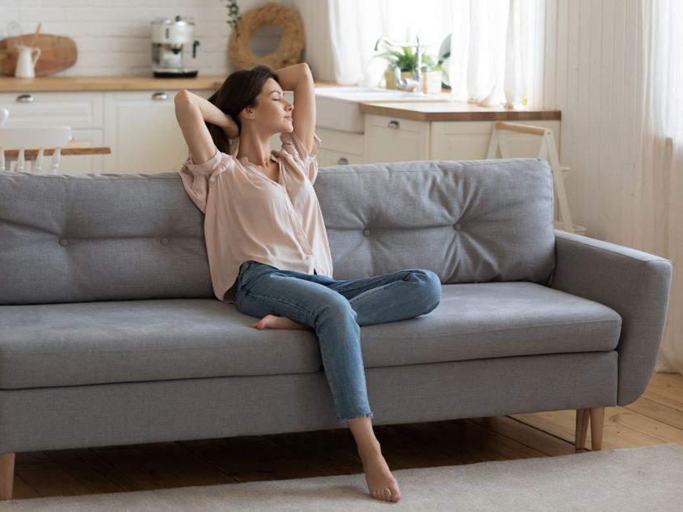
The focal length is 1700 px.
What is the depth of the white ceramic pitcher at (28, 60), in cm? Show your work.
Edge pixels: (27, 46), (27, 79)
True span ≈ 18.3 cm
Apparent span = 79 - 46 = 33 px
Distance from the camera = focal length · true span / apparent span = 1700 · 18.3 / 33 = 942.7 cm
